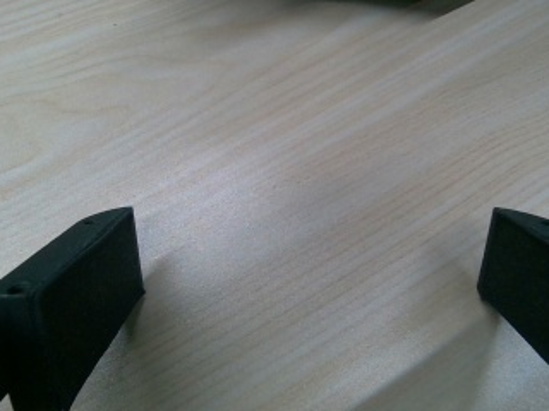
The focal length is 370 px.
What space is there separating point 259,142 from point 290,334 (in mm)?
80

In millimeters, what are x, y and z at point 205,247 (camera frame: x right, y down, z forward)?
(-25, 15, 137)

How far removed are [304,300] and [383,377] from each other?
1.34 inches

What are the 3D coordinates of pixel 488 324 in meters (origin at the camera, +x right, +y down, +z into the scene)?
(0.072, 0.040, 0.123)

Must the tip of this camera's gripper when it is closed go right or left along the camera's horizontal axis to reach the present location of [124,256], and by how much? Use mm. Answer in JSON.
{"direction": "left", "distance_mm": 48}

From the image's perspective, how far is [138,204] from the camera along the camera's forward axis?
0.146 meters

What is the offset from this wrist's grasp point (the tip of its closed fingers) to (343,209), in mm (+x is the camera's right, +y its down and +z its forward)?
(17, -6, 31)

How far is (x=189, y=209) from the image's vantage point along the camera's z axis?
0.145 m

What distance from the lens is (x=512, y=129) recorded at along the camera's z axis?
6.45 inches

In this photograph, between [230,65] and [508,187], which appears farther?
[230,65]

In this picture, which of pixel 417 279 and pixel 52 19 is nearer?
pixel 417 279

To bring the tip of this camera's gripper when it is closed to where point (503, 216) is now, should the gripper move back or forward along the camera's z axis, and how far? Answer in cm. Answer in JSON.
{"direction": "back", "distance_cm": 2.4}

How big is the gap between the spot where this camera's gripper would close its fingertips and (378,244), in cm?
3.8

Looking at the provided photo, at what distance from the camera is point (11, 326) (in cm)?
6.4

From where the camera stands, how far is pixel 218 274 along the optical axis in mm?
132

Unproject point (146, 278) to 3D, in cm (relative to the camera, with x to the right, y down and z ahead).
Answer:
(-4.5, 2.6, 13.1)

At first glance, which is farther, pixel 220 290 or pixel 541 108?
pixel 541 108

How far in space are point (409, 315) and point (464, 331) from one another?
0.018 m

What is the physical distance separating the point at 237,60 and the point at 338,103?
0.184 ft

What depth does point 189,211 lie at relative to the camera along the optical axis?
144 millimetres

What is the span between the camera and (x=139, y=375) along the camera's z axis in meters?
0.116

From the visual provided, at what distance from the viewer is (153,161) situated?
15.6 cm

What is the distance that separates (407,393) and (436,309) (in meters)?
0.029

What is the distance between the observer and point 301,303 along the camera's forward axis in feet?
0.417

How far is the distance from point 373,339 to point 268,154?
82 mm
